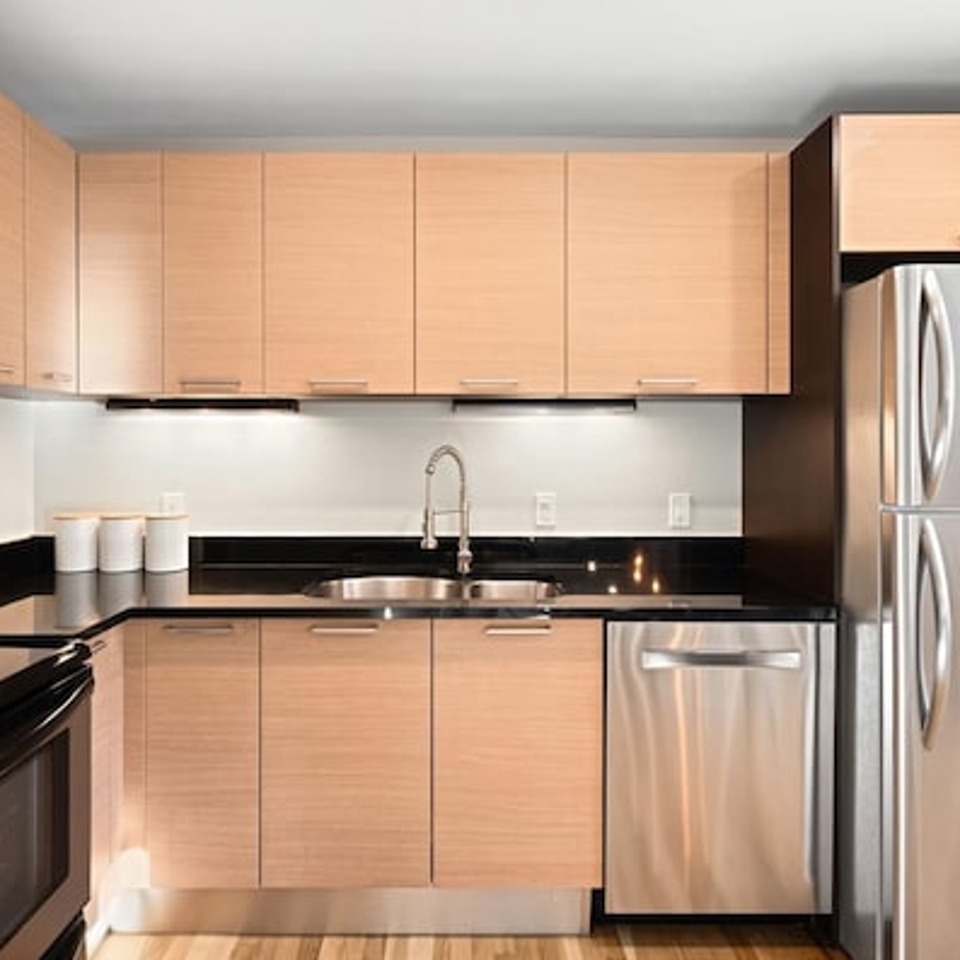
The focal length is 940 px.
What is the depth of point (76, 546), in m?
2.828
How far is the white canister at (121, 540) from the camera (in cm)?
283.6
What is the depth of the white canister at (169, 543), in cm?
286.7
